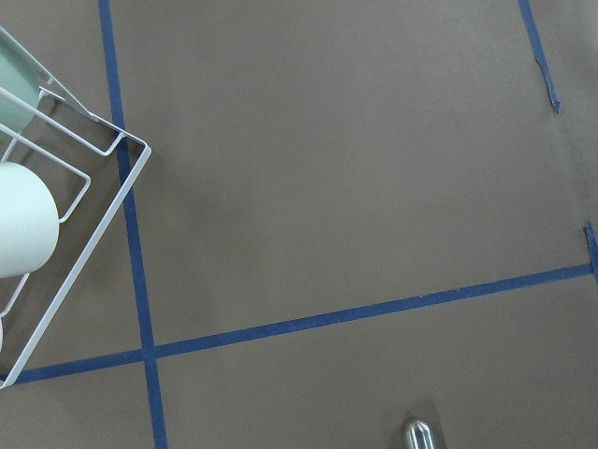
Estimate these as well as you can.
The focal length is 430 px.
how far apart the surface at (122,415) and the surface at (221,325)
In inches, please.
Looks like 4.2 in.
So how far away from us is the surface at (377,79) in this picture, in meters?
About 0.407 m from the camera.
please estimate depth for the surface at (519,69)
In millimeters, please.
The depth is 416 mm.
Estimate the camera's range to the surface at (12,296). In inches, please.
The surface at (12,296) sits about 14.0 in away.
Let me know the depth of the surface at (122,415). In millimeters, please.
The surface at (122,415) sits about 351 mm away.
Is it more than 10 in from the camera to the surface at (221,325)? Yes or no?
yes
